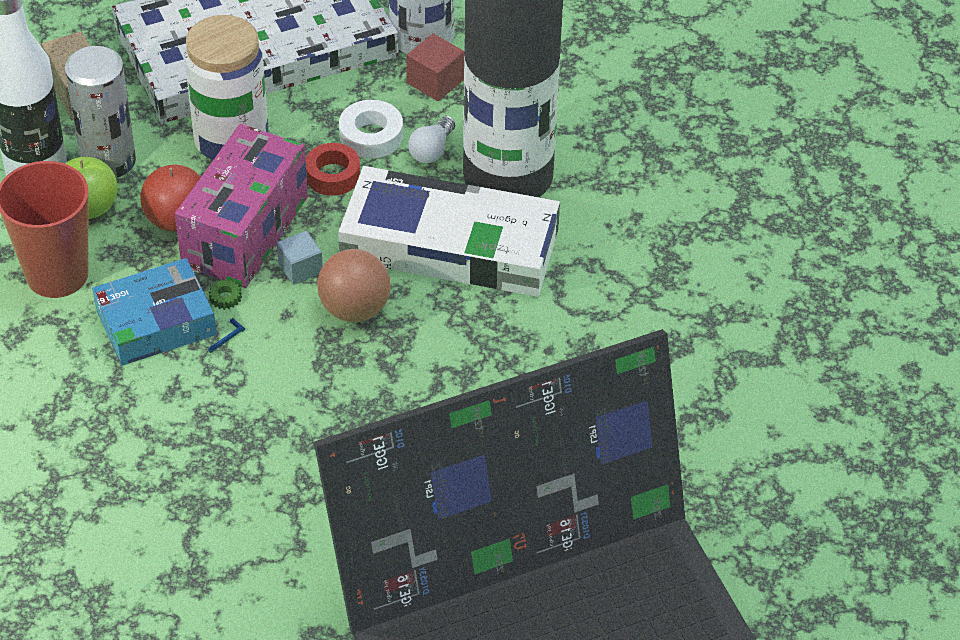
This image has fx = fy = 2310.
Prompt: How far off is the jar @ (224, 80) from whoever took this picture? Measure in centimetres.
Response: Along the camera's viewing axis, the jar @ (224, 80) is 216 centimetres out.

Prompt: What's the range from the camera to the spot at (775, 82)? Measure in centimetres.
Response: In this image, the depth of the spot at (775, 82) is roughly 233 centimetres.

Prompt: Say the depth of the gear @ (226, 299). Measure in centimetres.
Response: The z-distance from the camera to the gear @ (226, 299) is 212 centimetres.

Prompt: Compute the depth of the box @ (452, 230) in camera coordinates. Measure in centimetres.
Response: The box @ (452, 230) has a depth from the camera of 214 centimetres.

Prompt: Depth reading at the spot at (622, 572)? Measure in centimetres.
Response: Relative to the camera, the spot at (622, 572) sits at a depth of 193 centimetres.

Prompt: The spot at (622, 572) to the jar @ (224, 80), how far? Measure in centimetres.
Response: The jar @ (224, 80) lies at a distance from the spot at (622, 572) of about 61 centimetres.

